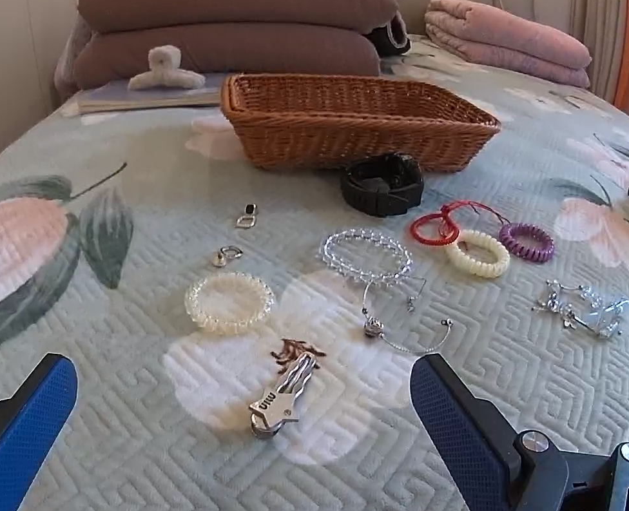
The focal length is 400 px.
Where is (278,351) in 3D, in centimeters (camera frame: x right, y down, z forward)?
(-1.9, 5.3, 21.5)

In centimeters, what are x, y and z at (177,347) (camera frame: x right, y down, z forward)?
(-7.5, 5.2, 20.8)

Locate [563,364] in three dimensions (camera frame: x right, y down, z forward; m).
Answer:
(0.166, 0.070, 0.217)

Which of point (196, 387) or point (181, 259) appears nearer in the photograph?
point (196, 387)

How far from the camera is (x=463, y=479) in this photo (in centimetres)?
8.0

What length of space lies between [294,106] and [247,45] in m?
0.288

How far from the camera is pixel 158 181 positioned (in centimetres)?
35.5

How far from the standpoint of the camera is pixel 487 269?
276mm

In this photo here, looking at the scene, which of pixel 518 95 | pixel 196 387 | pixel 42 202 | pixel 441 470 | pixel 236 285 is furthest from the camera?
pixel 518 95

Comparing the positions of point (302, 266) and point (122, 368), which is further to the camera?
point (302, 266)

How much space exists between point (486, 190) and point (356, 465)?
0.322 metres

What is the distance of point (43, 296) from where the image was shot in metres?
0.224

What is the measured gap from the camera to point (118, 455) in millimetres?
153

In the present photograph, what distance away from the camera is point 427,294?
0.859 ft

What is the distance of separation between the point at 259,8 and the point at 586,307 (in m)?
0.699

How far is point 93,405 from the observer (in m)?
0.170

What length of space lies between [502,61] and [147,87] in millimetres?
1223

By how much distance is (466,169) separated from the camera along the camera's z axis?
1.409 ft

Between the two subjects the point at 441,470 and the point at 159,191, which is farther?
the point at 159,191

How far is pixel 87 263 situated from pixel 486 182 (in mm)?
397

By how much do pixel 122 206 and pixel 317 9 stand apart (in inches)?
22.78

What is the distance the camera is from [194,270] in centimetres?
26.0

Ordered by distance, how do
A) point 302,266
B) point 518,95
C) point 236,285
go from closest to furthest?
1. point 236,285
2. point 302,266
3. point 518,95
